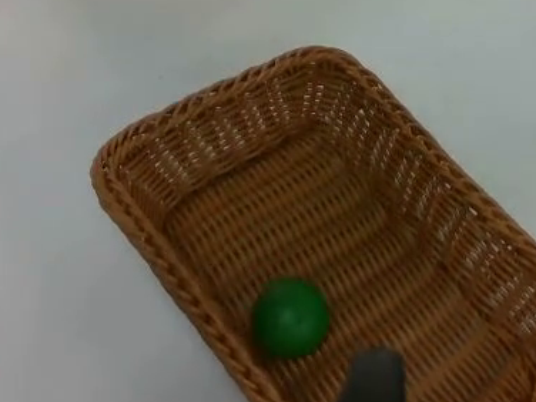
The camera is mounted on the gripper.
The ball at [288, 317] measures 4 centimetres across.
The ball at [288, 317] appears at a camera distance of 48 centimetres.
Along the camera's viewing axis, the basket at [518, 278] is 51 centimetres out.
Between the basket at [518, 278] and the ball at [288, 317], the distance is 14 centimetres.
